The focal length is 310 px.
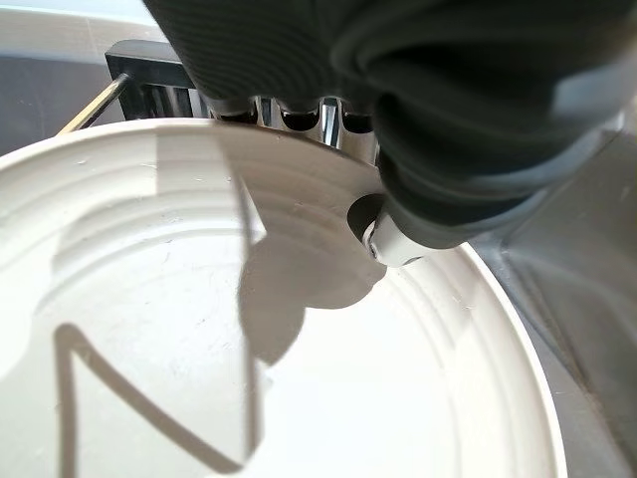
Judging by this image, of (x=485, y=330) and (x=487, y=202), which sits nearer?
(x=487, y=202)

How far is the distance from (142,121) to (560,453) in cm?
16.5

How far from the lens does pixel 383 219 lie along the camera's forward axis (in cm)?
8.8

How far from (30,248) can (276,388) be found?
0.093 meters

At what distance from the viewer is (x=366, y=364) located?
119mm

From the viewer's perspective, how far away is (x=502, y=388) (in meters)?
0.106

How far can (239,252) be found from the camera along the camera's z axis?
0.412 feet

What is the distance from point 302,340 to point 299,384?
1.6cm

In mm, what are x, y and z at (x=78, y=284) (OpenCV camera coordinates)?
(-86, 10, 109)

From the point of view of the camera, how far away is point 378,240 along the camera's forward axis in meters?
0.096

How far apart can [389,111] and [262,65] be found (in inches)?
1.36

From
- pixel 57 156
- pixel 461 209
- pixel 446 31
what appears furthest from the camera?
pixel 57 156

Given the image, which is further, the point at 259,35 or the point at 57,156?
the point at 57,156

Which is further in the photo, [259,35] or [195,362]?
[195,362]

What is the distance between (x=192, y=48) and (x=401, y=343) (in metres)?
0.114

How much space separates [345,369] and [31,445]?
9.9 cm

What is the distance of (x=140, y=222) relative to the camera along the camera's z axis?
0.378 feet

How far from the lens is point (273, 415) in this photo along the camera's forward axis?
10.8cm

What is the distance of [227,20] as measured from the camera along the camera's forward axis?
0.064m

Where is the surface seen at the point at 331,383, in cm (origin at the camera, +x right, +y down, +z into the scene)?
(0.2, 4.7, 11.5)

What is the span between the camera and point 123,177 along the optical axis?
0.352 ft

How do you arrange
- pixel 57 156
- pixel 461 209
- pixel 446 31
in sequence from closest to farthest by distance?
pixel 446 31 < pixel 461 209 < pixel 57 156

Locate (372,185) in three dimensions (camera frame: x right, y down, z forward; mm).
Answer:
(18, -27, 120)
